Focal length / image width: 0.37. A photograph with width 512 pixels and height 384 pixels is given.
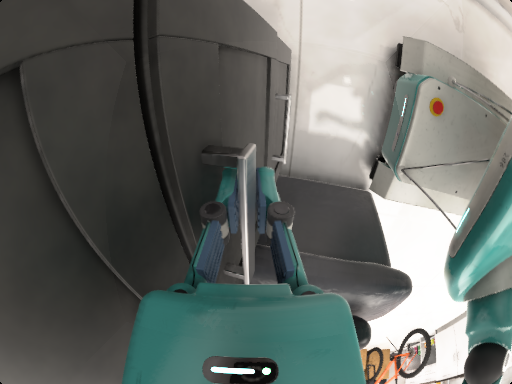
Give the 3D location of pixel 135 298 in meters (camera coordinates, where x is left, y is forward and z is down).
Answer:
(0.068, 0.082, 0.060)

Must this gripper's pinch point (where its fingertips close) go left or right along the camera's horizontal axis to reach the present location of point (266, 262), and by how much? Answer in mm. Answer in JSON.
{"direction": "right", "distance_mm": 27}

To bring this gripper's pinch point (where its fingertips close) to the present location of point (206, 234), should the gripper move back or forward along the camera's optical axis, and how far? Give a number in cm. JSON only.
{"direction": "back", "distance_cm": 4.7}

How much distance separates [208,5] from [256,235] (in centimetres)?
34.5

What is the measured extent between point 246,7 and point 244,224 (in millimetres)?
188

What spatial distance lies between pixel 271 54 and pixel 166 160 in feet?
0.784

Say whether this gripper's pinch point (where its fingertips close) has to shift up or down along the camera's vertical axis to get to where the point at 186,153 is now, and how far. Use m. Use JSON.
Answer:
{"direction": "up", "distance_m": 0.021}

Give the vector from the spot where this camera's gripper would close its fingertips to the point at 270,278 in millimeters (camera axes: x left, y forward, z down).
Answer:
(-35, 225, 175)

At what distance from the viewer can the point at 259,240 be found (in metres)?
0.472

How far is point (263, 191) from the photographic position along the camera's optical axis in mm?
116

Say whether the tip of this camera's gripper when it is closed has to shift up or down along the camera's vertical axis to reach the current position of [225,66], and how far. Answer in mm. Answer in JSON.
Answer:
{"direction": "up", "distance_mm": 98}

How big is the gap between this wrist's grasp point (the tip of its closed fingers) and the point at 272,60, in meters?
0.224

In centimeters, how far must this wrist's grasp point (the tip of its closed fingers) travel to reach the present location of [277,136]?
37.8

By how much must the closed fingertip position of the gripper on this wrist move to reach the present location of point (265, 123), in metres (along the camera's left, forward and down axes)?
(-0.021, 0.157, -0.110)

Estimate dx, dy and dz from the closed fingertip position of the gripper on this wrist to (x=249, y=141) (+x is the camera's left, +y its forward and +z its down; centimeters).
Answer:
(0.2, 9.3, -6.2)

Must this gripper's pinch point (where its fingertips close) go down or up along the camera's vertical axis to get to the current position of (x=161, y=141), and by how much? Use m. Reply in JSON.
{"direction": "up", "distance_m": 0.025}

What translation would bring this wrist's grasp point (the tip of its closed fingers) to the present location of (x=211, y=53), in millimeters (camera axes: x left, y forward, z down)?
(22, -42, -85)

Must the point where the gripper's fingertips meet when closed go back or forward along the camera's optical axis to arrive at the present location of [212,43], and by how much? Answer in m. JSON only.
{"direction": "back", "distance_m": 0.045}

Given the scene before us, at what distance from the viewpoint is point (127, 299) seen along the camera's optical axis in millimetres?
76

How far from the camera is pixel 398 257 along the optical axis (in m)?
0.848
